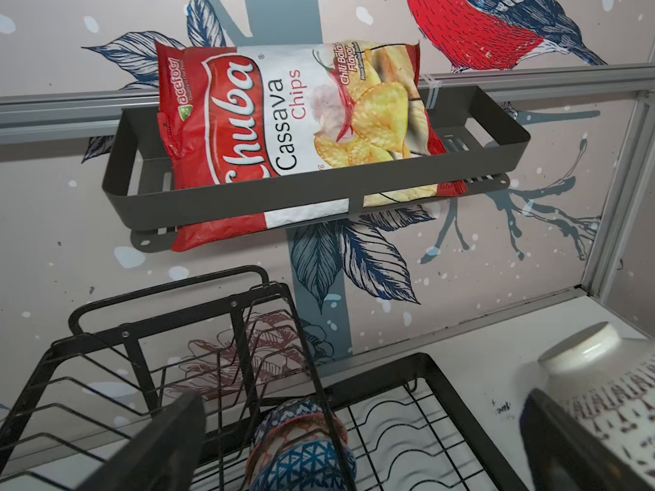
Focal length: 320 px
[request] So in this frame, is the gripper off to the right or the left of the blue geometric bowl at pixel (306, 469)?
1. right
2. left
[reply] 1
[request] State whether the dish rack at pixel (465, 473) lies to the right or left of the blue geometric bowl at pixel (306, 469) as seen in the image.
1. left
2. right
[reply] 2
[request] Would a 6cm advance along the gripper axis move the fingertips beyond the level of the dish rack at pixel (465, 473)?
1. Yes
2. No
[reply] 2
